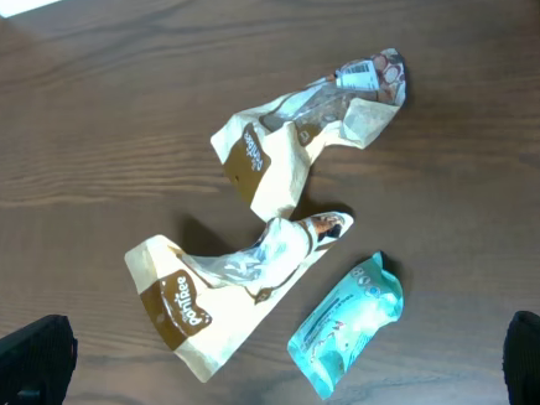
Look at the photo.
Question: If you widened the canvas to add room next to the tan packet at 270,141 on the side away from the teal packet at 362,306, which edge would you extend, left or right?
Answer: left

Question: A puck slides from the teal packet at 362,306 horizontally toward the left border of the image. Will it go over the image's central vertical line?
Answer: yes

